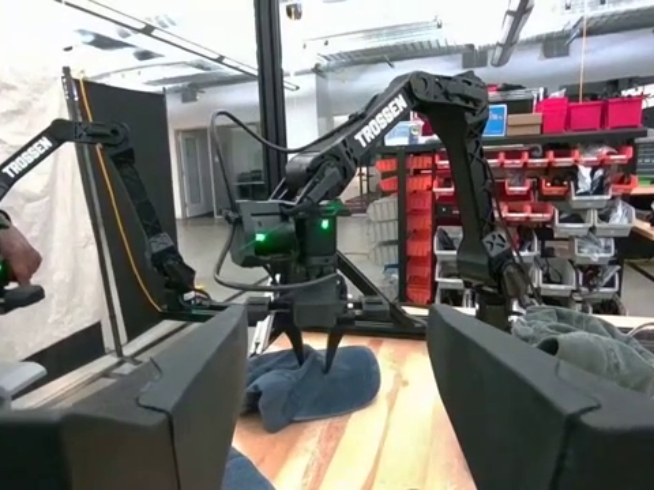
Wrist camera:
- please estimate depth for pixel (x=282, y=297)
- 0.53 metres
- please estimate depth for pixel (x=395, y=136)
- 2.81 metres
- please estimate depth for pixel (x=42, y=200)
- 1.98 metres
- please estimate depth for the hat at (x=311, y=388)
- 0.54 metres
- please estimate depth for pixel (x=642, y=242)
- 2.08 metres
